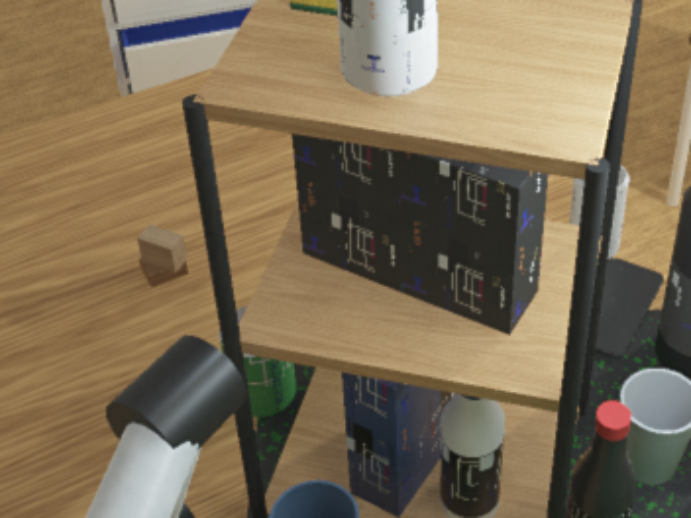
From the box @ column 425, row 226 to pixel column 587, row 352 it is 32.7 cm.
From the viewpoint, pixel column 578, row 197 is farther than pixel column 350, row 69 by approximately 57.1 cm.
Between the phone @ column 625, row 305 and the box @ column 425, row 226, the one that comes first in depth is the box.
Between pixel column 279, row 491 and the phone @ column 625, row 305, the distance is 47.0 cm.
The distance of pixel column 330, row 487 from pixel column 350, row 69 is about 45.8 cm.
Looking through the camera, pixel column 587, row 352 is about 128.4 cm away.
In this image, the depth of pixel column 142, row 469 is roughly 89.5 cm.
